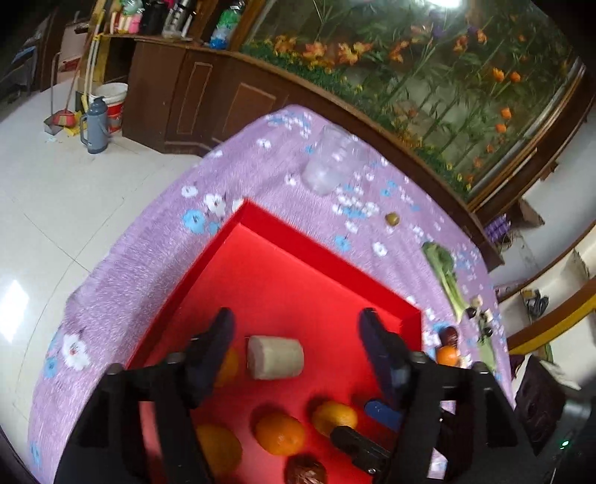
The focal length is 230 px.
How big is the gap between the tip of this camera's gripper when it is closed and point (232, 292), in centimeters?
7.4

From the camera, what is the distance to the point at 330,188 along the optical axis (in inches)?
12.81

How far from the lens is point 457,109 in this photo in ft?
2.96

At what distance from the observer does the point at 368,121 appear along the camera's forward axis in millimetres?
1040

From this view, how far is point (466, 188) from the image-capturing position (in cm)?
119.4

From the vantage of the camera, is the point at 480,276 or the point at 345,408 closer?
the point at 345,408

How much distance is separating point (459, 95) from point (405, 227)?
1193mm

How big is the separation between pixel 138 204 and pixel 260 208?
1088 millimetres

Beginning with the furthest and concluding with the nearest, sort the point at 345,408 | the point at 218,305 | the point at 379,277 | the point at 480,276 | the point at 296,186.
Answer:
the point at 480,276 → the point at 296,186 → the point at 379,277 → the point at 218,305 → the point at 345,408

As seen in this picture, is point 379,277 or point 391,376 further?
point 379,277

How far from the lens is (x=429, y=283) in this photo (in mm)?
345

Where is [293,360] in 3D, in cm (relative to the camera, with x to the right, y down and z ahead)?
(-0.3, 7.2, 13.9)

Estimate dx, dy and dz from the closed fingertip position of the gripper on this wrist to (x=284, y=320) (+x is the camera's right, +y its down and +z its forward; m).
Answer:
(-0.011, 0.025, 0.060)

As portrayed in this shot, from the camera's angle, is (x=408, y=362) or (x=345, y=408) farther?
(x=345, y=408)

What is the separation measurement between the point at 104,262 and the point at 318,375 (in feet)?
0.67

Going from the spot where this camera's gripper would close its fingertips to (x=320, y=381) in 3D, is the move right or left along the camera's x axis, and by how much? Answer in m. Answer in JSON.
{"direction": "right", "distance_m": 0.020}

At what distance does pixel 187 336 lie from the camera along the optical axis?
5.65 inches

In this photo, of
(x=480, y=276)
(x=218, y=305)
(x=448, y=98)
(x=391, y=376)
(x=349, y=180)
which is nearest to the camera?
(x=391, y=376)

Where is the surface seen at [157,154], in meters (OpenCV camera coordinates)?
(-0.892, -0.614, 1.169)

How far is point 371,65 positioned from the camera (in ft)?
2.83

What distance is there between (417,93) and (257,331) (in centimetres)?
138.6

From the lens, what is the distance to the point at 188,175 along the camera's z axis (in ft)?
0.75

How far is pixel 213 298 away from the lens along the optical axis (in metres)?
0.17

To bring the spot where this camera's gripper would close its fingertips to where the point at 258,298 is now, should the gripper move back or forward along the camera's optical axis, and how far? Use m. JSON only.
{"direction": "forward", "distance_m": 0.060}

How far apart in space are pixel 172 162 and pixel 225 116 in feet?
1.42

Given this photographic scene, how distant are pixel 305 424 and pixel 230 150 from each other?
319 mm

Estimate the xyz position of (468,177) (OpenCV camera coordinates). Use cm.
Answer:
(114.3, -49.3, 116.2)
